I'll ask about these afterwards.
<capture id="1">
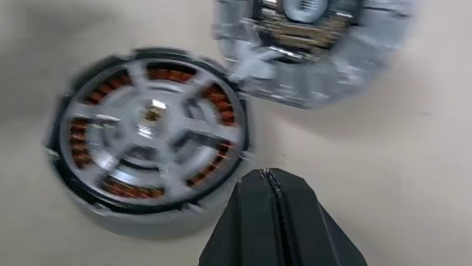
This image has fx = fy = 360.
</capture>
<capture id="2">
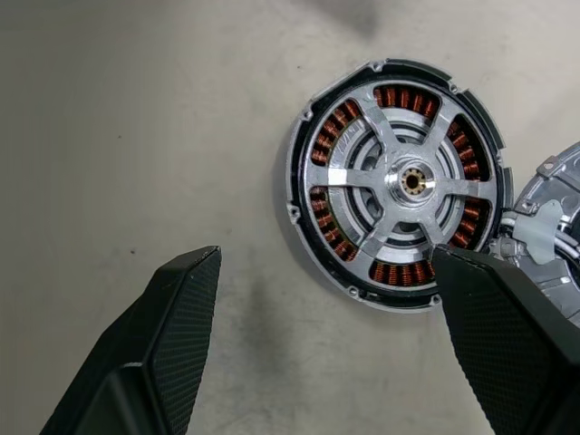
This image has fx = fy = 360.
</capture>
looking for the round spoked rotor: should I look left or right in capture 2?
Right.
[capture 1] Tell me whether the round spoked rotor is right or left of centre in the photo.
Left.
